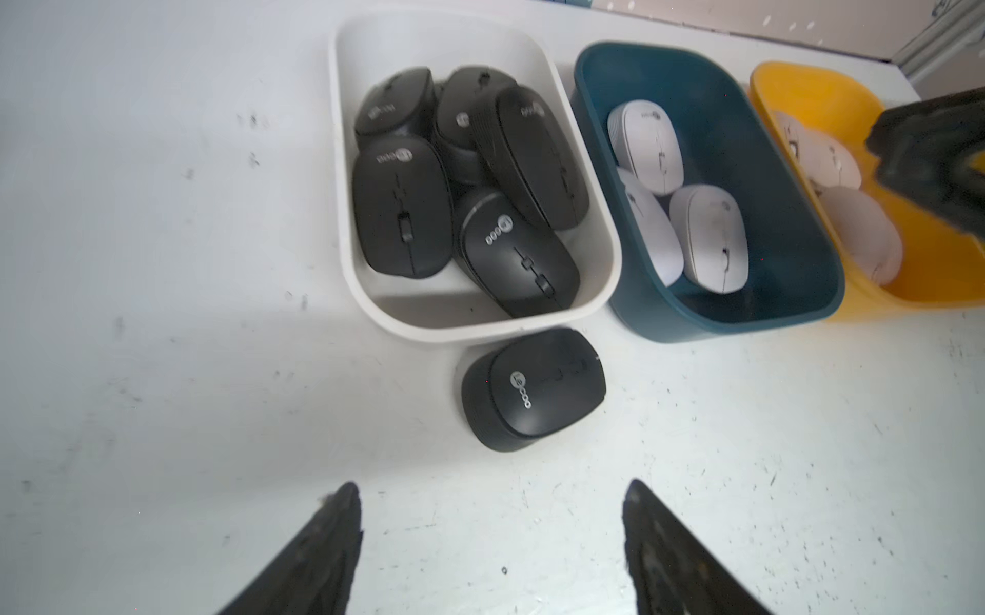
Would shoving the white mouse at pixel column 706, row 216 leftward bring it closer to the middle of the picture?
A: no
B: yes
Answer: B
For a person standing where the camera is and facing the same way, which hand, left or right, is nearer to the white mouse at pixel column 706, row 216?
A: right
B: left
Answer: A
